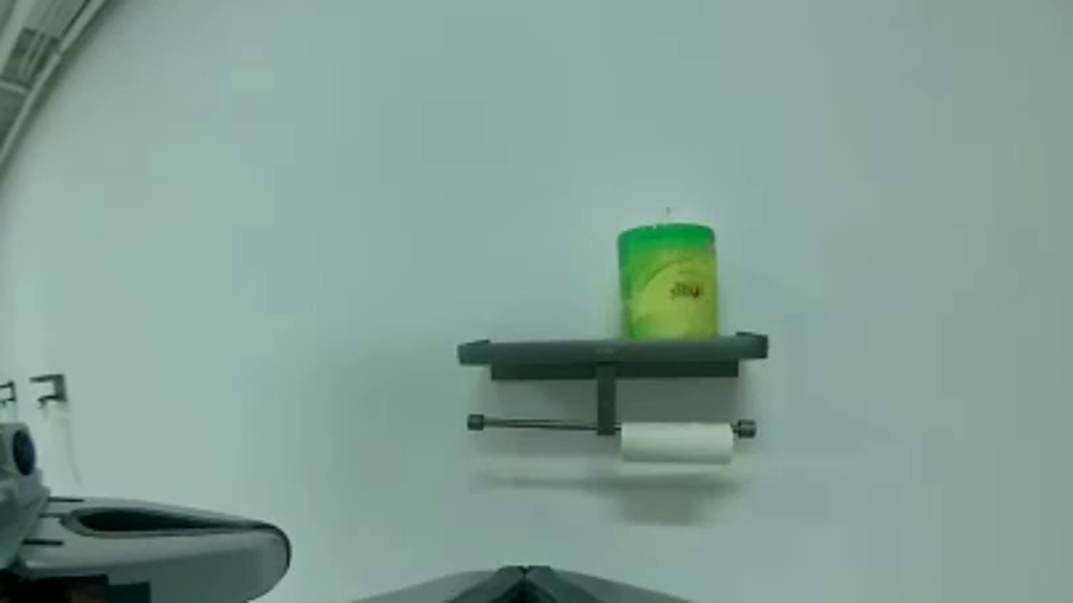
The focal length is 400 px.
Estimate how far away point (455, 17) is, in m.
0.466
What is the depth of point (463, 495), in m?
0.506
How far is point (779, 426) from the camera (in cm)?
40.0
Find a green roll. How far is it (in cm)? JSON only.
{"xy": [667, 280], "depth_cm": 33.7}
